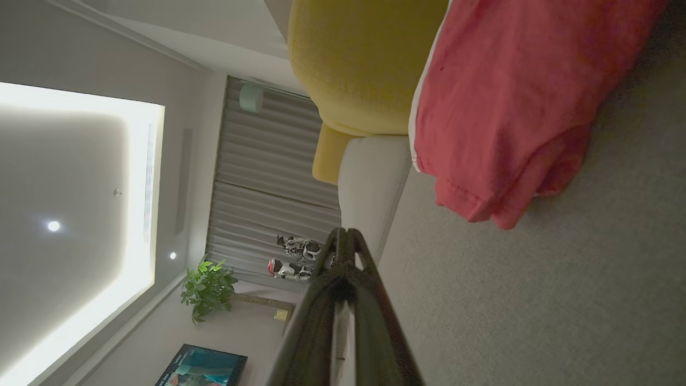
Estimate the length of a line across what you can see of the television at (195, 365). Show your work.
Actual size ≈ 73.3 cm
Opposite edges: (169, 365), (244, 365)
Size in pixels = 244 - 169 = 75 px
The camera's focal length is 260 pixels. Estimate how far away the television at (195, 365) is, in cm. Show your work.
Distance = focal length · actual size / size in pixels = 260 · 73.3 / 75 = 254.1 cm
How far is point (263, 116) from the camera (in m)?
3.619
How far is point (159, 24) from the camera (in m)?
1.642
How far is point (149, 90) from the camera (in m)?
2.626
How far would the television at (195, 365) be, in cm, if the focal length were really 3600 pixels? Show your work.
Distance = focal length · actual size / size in pixels = 3600 · 73.3 / 75 = 3518.4 cm
